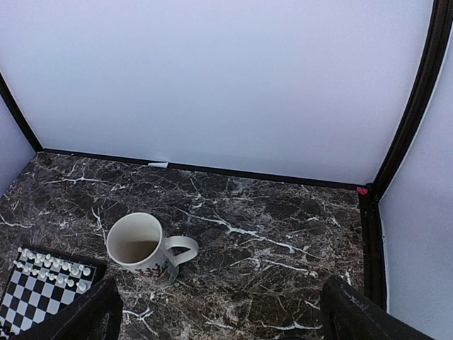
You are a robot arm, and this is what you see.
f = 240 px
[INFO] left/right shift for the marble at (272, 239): 10.4 centimeters to the right.
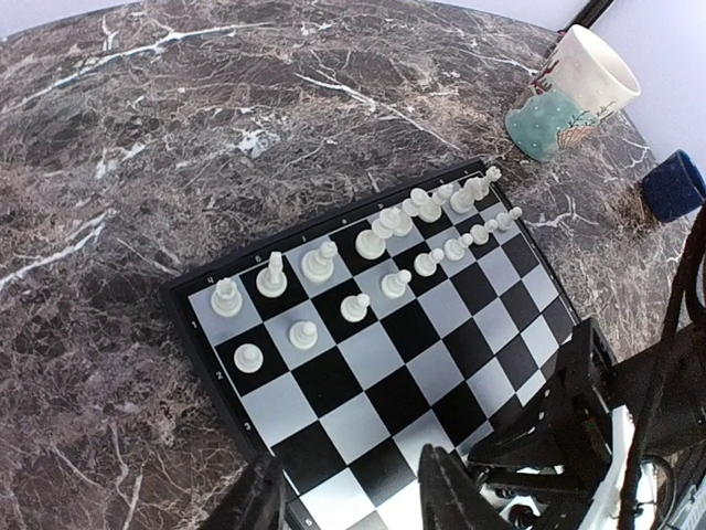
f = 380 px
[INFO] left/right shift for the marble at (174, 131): 13.4 centimeters to the left.
